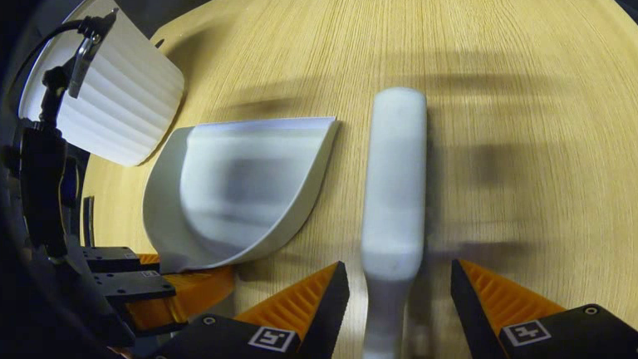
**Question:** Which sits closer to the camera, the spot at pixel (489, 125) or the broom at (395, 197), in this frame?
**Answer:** The broom at (395, 197)

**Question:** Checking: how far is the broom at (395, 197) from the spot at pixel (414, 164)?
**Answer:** 0.025 metres

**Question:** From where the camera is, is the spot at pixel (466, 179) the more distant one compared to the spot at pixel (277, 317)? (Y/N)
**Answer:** Y

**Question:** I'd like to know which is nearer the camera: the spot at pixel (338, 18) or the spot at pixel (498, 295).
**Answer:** The spot at pixel (498, 295)

